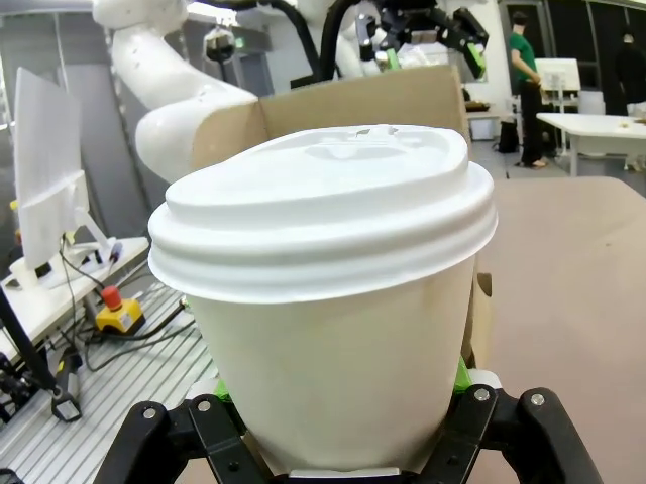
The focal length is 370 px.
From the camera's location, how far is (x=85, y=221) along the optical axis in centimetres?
82.0

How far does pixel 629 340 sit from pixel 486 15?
6.239 m

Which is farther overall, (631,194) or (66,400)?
(631,194)

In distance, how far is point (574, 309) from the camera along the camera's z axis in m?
0.299

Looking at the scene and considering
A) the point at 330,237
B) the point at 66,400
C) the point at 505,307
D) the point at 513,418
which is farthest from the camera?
the point at 66,400

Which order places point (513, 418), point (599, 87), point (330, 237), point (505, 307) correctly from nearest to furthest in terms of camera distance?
point (330, 237), point (513, 418), point (505, 307), point (599, 87)

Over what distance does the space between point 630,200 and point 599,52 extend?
586.4cm

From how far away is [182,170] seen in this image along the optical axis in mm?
530

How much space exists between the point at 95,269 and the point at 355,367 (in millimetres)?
872

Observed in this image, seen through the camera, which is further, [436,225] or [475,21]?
[475,21]

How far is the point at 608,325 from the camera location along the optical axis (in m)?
0.263

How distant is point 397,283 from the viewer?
5.8cm

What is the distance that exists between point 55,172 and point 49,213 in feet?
0.568

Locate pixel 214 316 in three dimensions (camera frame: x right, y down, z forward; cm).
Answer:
(-2.1, 1.3, 6.7)

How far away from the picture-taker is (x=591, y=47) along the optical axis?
394.7cm

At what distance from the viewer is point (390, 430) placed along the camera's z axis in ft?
0.261

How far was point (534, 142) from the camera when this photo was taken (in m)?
3.458

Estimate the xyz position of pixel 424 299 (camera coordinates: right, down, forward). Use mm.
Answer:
(18, 9, 65)

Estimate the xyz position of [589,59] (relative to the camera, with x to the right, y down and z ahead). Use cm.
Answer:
(414.2, -296.4, 404.7)

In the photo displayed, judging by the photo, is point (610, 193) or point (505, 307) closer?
point (505, 307)

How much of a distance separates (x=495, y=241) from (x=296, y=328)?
18.31 inches

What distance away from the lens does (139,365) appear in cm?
58.6

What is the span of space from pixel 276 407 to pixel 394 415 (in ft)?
0.089
